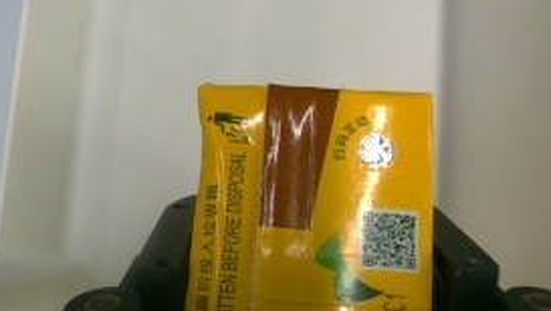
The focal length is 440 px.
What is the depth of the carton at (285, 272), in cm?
7.3
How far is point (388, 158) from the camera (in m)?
0.075
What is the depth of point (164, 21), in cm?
21.4
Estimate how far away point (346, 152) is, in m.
0.075
